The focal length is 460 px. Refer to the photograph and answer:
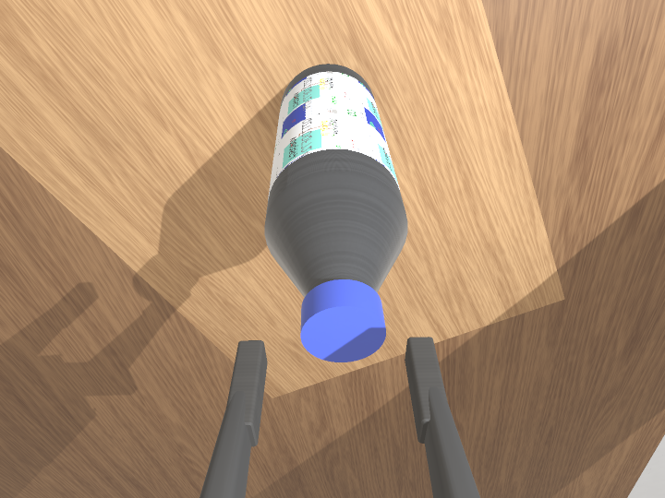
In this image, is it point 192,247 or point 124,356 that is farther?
point 124,356

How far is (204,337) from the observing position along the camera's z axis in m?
0.454

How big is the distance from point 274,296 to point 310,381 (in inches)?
5.28

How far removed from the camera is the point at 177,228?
1.213 ft

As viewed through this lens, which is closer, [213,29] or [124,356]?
[213,29]

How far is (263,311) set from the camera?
1.421 feet

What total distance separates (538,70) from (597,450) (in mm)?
554

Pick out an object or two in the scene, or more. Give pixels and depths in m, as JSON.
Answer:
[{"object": "bottle", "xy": [334, 210], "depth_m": 0.180}]

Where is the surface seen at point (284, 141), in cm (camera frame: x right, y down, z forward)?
(-2.4, -5.4, 23.3)

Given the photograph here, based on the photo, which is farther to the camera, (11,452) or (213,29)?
(11,452)

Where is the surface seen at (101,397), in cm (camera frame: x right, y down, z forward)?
(-25.5, 16.3, 51.0)

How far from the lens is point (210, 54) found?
287 mm

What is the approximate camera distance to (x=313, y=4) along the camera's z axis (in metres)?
0.271

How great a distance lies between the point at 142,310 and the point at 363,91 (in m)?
0.288

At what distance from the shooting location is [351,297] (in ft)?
0.513

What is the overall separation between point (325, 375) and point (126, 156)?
29.9 cm

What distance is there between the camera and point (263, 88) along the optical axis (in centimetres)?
30.2

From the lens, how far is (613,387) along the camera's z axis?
53.3cm
